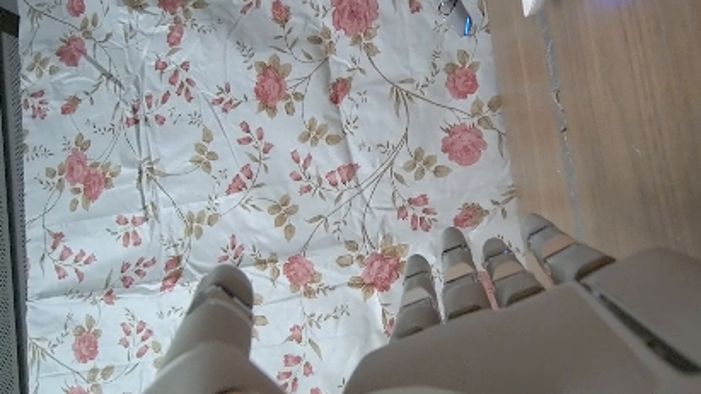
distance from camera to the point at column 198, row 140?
Close to 70.2 cm.

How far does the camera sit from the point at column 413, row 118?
58.2 cm, roughly.

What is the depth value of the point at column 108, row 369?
About 68.8 cm.

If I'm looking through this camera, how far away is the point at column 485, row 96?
About 54.7 cm.

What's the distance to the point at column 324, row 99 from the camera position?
Looks like 63.8 cm.

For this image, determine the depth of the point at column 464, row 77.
Close to 56.2 cm.

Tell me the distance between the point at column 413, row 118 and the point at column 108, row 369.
62.5 cm or so.

